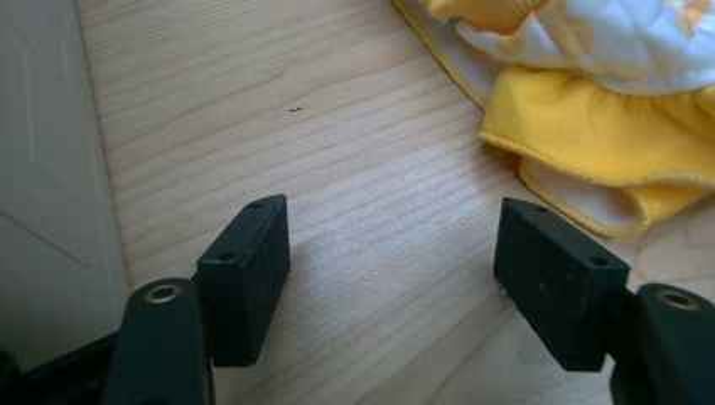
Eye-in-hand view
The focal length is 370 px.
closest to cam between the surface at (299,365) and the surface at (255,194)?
the surface at (299,365)
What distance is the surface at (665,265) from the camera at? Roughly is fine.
11 cm
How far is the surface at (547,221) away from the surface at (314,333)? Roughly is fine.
6 cm
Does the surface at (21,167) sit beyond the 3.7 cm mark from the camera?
yes
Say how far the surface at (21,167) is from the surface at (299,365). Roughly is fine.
7 cm
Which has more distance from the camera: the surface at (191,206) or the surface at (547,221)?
the surface at (191,206)
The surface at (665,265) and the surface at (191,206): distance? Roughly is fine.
15 cm
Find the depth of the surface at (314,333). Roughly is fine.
10 cm
